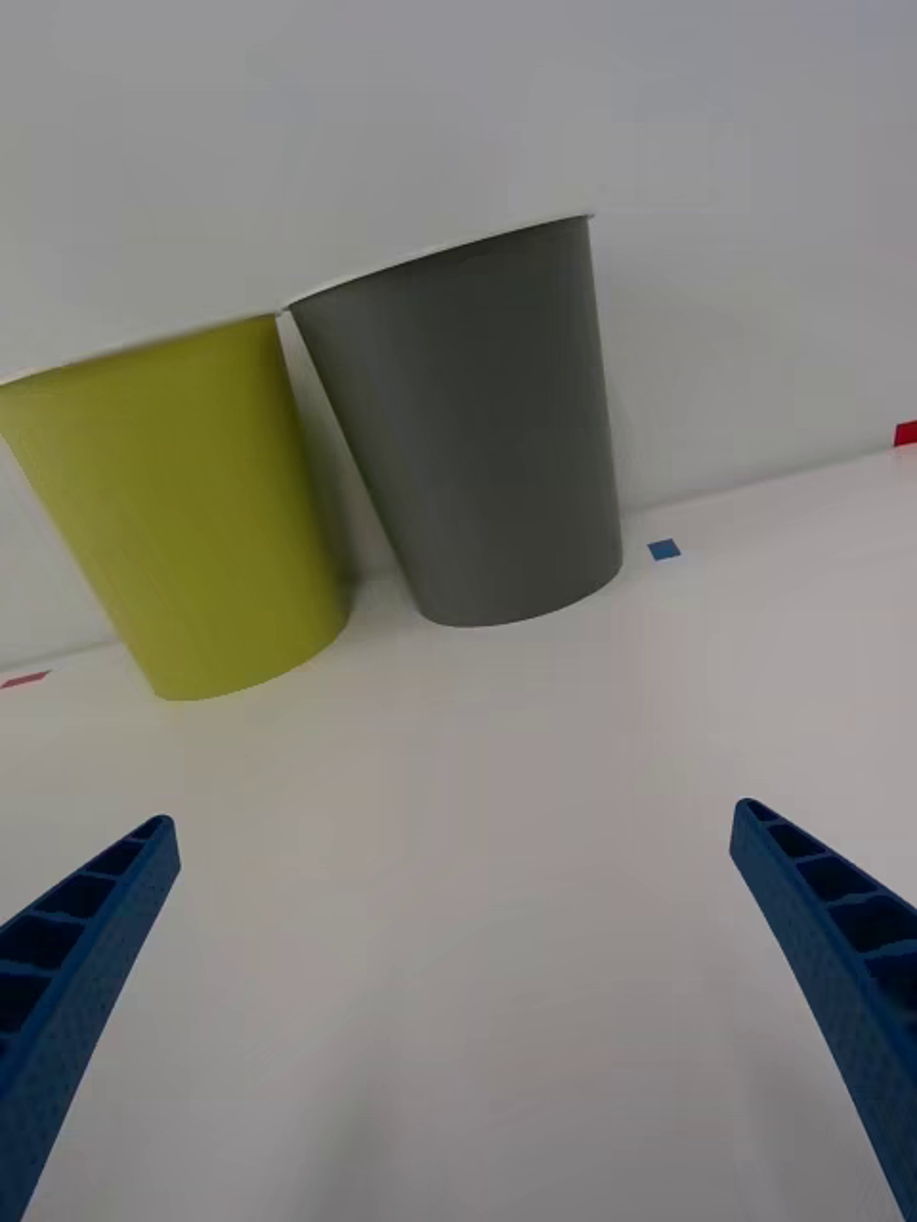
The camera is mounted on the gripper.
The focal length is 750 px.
Prompt: how wide would u say the gray bin located at <478, 438> is
Options: 0.33m | 0.65m | 1.28m | 0.17m
Response: 0.17m

Prompt: Roughly how far is the light green bin located at <191, 516> from the gray bin located at <478, 438> in the actual scene?
Options: 0.19m | 0.09m
Response: 0.19m

